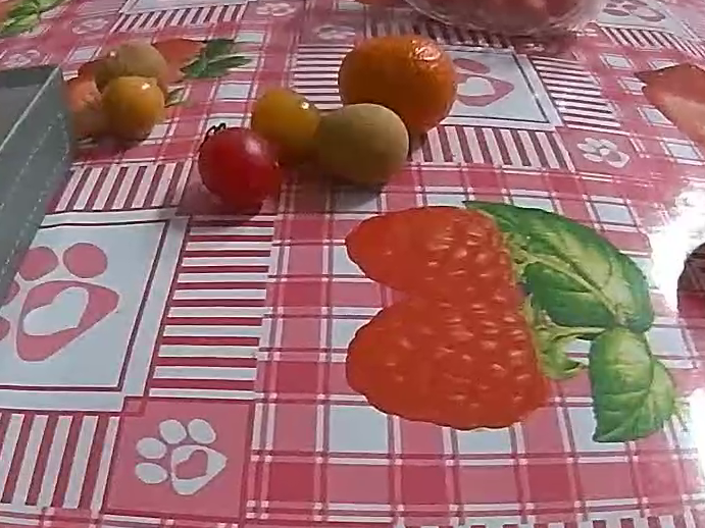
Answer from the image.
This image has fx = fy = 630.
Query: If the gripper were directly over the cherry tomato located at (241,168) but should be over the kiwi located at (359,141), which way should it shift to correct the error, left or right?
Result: right
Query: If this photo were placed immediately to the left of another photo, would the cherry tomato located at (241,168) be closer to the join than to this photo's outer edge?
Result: no
